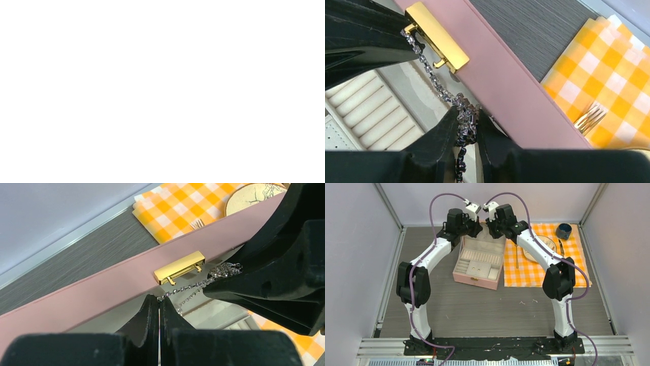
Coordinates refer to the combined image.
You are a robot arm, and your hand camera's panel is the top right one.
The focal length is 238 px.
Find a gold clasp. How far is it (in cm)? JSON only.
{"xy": [437, 36], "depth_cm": 9.6}
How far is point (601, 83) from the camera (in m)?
0.341
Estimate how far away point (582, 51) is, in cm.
34.0
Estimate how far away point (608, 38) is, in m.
0.344
